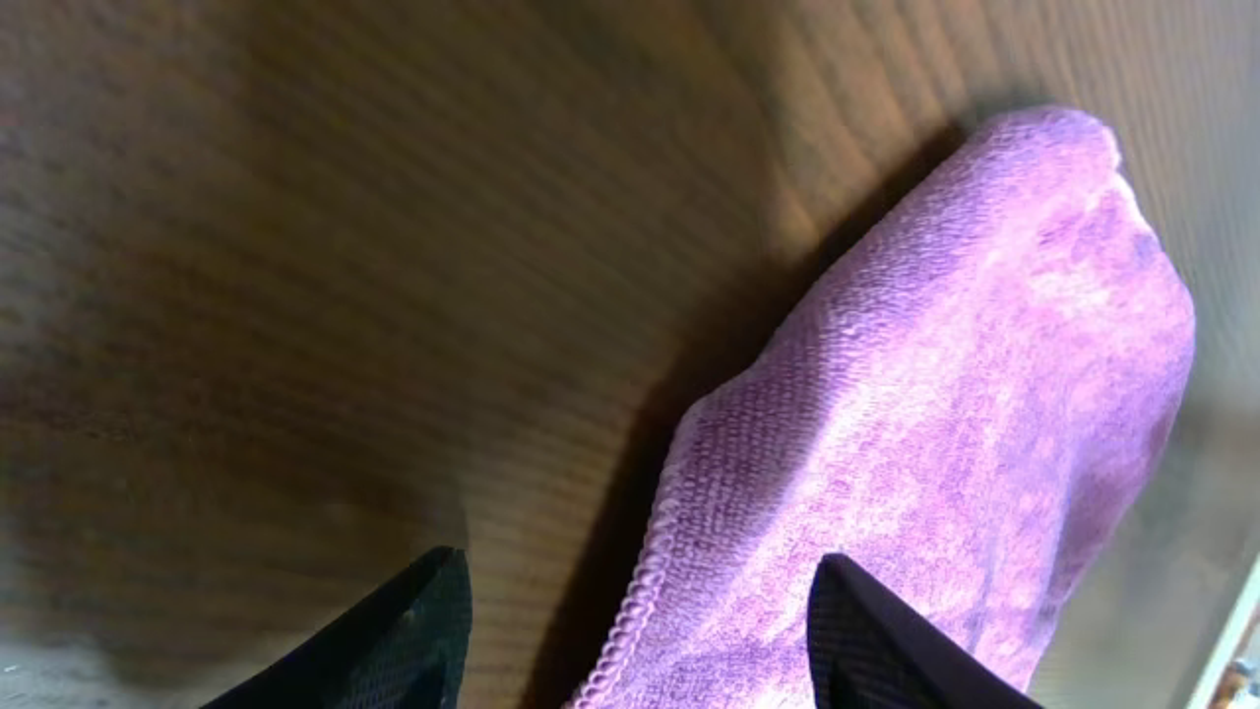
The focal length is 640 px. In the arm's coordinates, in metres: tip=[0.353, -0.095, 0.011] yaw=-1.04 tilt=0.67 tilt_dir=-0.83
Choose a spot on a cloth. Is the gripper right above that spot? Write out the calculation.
Cloth: at (934, 436)
Where the gripper would land: (551, 514)
Offset right in the picture ~ 0.120 m
Offset up in the picture ~ -0.016 m (measured parallel to the ground, though from here the point appears above the landing spot)
Picture right, in the arm's axes = (cos(yaw), sin(yaw)) = (cos(-1.04), sin(-1.04)) = (0.506, -0.862)
Picture up, in the arm's axes = (-sin(yaw), cos(yaw)) = (0.862, 0.506)
Move = offset right * picture right + offset up * picture up = 0.120 * (0.506, -0.862) + (-0.016) * (0.862, 0.506) = (0.047, -0.112) m
Target = tip + move = (0.353, -0.095) + (0.047, -0.112) = (0.400, -0.207) m
Distance to move = sqrt(0.047**2 + (-0.112)**2) = 0.121 m
Lined up (within 0.02 m)? 0.121 >= 0.02, so no
